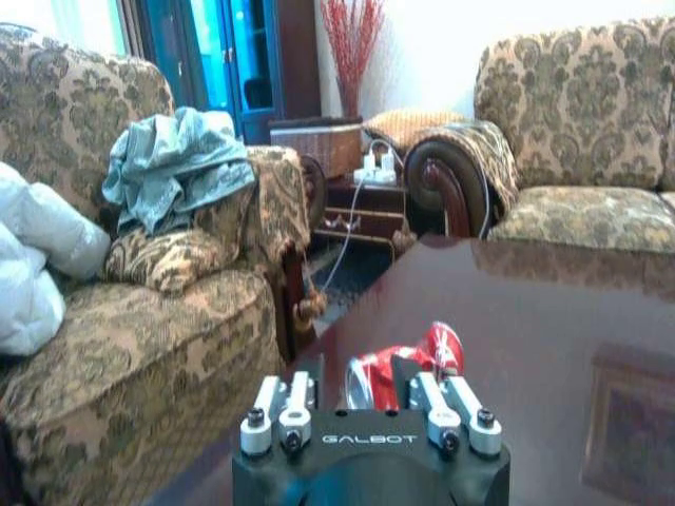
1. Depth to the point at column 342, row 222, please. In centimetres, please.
165.0
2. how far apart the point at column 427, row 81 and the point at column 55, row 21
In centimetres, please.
273.6
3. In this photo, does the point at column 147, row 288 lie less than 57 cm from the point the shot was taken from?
no
